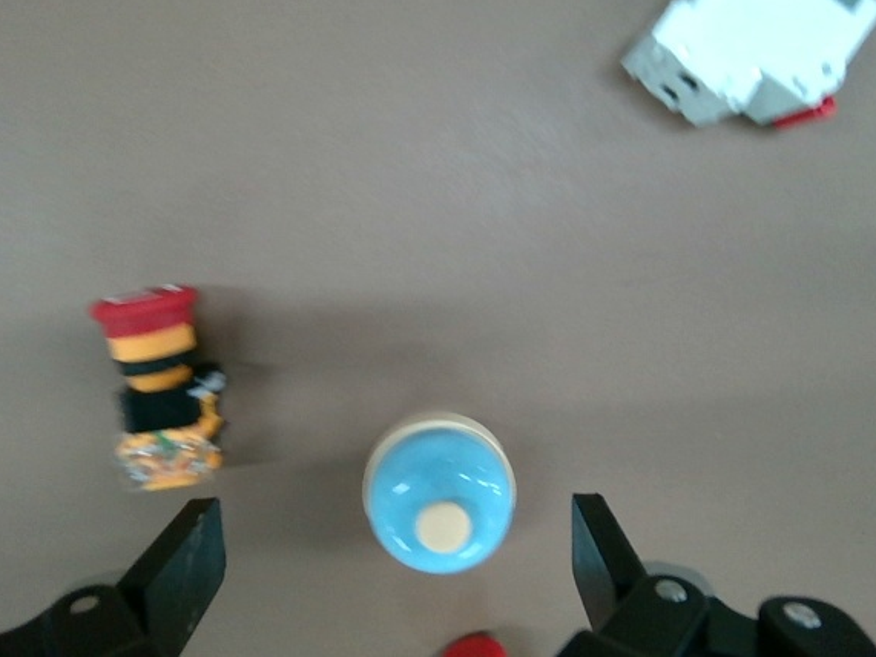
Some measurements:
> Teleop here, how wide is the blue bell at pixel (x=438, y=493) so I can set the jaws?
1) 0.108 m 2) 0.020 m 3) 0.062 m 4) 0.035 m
3) 0.062 m
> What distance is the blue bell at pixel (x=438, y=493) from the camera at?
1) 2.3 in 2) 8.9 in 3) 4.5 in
2) 8.9 in
